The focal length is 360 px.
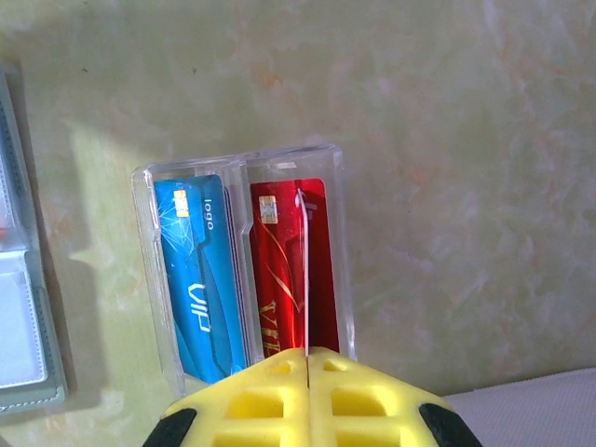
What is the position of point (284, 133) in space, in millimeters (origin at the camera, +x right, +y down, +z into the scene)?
(-8, -44, 178)

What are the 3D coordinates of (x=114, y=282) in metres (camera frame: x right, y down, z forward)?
(-0.090, 0.028, 0.174)

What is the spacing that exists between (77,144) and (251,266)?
0.104 m

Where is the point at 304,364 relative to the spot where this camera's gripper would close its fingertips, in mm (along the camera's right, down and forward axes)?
(-1, -5, -13)

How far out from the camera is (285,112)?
17.6cm

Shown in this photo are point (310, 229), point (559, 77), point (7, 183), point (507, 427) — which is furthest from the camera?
point (559, 77)

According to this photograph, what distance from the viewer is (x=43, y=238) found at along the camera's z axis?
166 millimetres

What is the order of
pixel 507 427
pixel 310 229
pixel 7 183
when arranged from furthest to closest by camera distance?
pixel 507 427 → pixel 7 183 → pixel 310 229

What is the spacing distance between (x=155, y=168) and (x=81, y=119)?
3.9cm

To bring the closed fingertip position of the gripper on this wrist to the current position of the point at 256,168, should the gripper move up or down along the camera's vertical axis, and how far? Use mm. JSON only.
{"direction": "up", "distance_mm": 56}

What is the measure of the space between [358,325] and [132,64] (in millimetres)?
170

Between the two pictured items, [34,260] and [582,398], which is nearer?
[34,260]

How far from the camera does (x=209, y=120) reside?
6.75 inches

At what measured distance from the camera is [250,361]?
137 millimetres

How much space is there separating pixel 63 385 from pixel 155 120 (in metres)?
0.134

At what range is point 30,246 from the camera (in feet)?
0.531

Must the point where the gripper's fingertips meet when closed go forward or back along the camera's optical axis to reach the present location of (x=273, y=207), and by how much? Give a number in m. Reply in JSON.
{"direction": "forward", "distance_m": 0.043}

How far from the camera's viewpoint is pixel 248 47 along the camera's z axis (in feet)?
0.557

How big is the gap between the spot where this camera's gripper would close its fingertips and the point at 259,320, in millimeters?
45

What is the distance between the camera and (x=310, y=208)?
127 mm

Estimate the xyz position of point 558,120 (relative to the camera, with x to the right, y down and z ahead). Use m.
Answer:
(0.145, -0.058, 0.201)

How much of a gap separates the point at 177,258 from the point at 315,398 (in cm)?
10.5

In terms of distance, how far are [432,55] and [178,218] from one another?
149 mm

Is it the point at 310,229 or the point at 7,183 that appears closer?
the point at 310,229

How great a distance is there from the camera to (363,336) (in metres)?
0.198

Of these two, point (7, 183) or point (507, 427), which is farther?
point (507, 427)

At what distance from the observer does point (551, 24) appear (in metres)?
0.193
